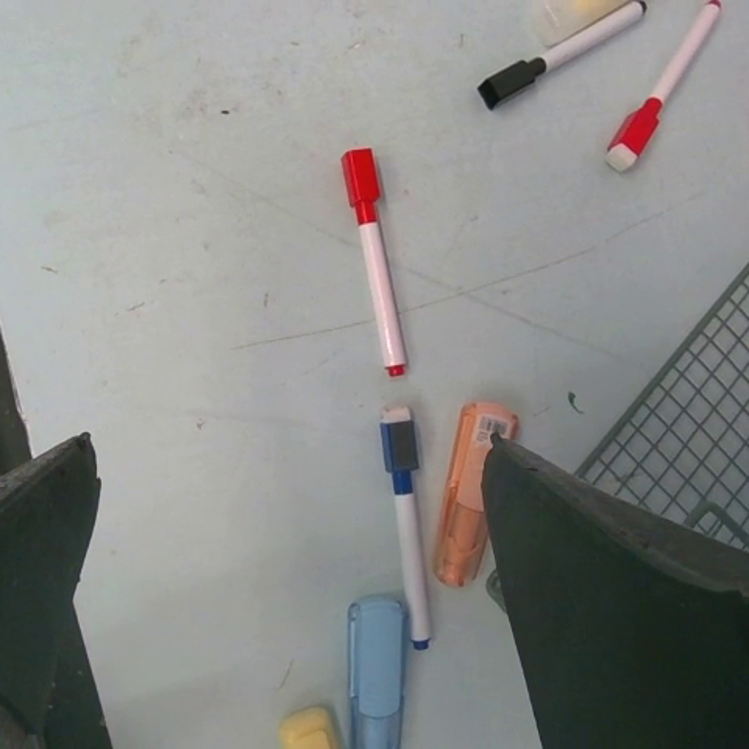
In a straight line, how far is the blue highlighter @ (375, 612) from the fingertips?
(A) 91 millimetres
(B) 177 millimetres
B
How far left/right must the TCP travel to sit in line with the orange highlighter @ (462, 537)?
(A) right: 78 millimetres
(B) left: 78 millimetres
A
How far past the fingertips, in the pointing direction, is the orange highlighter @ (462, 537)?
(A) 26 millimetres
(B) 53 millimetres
B
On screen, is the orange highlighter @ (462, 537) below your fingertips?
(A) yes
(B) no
A
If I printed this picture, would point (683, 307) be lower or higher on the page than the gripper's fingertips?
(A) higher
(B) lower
A
